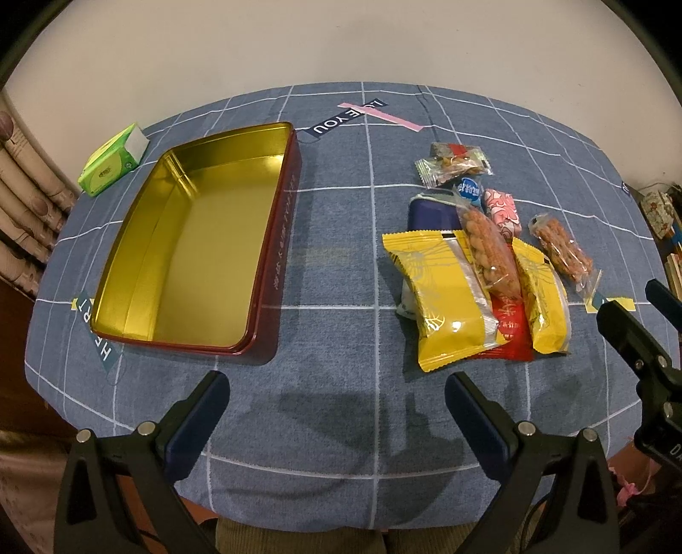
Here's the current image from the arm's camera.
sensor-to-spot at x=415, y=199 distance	22 centimeters.
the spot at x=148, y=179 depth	22 centimeters.
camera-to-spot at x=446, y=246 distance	18 centimeters.
